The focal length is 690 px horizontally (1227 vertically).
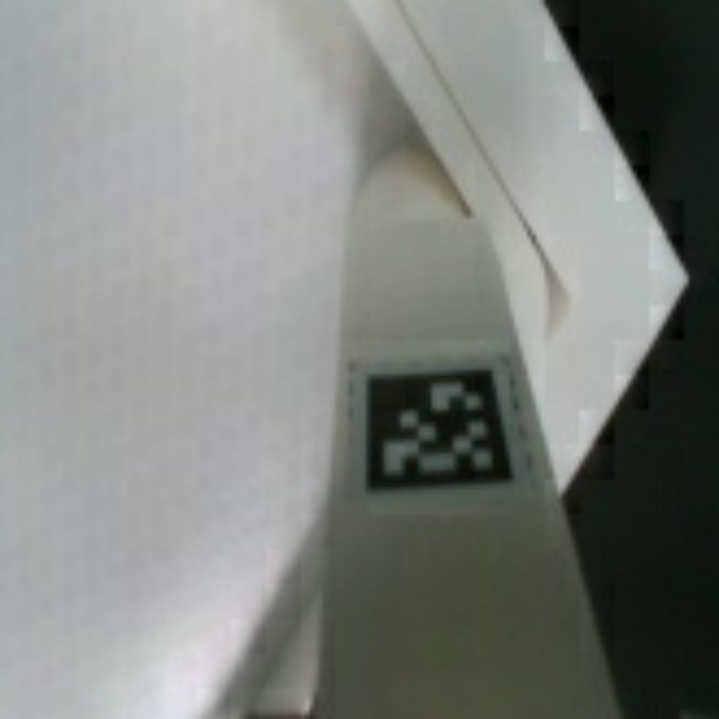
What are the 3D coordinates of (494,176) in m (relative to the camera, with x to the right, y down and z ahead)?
(0.031, -0.023, 0.154)

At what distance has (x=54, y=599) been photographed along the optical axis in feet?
0.67

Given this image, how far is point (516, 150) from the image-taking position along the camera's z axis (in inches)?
6.02

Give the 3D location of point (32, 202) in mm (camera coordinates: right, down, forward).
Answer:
(-81, -22, 180)

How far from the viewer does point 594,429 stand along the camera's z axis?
0.552 feet

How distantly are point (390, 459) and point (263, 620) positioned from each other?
0.13 m

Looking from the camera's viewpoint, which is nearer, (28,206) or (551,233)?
(551,233)

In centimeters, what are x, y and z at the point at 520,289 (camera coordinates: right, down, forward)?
(3.8, -0.9, 16.0)

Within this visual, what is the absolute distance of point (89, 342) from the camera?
188 millimetres

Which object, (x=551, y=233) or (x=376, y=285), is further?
(x=551, y=233)

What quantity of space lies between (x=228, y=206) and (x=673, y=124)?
118 mm

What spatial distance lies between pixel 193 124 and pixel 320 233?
0.113ft

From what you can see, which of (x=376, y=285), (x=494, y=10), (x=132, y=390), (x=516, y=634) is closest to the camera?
(x=516, y=634)

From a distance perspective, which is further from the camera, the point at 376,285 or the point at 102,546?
the point at 102,546

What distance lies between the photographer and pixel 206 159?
0.586ft

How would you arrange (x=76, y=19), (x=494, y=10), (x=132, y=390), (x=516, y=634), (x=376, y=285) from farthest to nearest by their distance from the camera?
(x=132, y=390) > (x=76, y=19) > (x=494, y=10) > (x=376, y=285) > (x=516, y=634)

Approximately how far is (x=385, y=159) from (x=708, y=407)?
4.19 inches

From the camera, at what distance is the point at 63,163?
0.18 m

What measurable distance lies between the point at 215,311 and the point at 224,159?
2.3cm

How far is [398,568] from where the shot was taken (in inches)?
3.11

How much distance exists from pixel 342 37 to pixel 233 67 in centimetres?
2.7

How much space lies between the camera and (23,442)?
7.62 inches

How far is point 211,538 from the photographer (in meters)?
0.20
